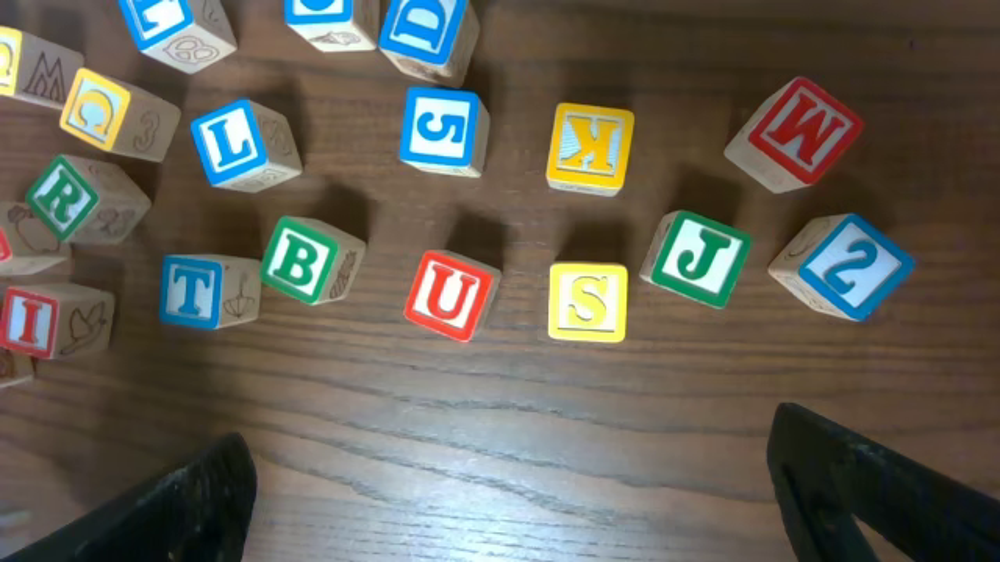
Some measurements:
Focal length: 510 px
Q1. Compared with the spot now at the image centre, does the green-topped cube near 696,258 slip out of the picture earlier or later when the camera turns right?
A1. Later.

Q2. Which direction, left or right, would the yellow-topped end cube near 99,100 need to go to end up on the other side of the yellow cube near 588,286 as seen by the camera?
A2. Right.

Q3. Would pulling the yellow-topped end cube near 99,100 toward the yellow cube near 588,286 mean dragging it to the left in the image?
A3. No.

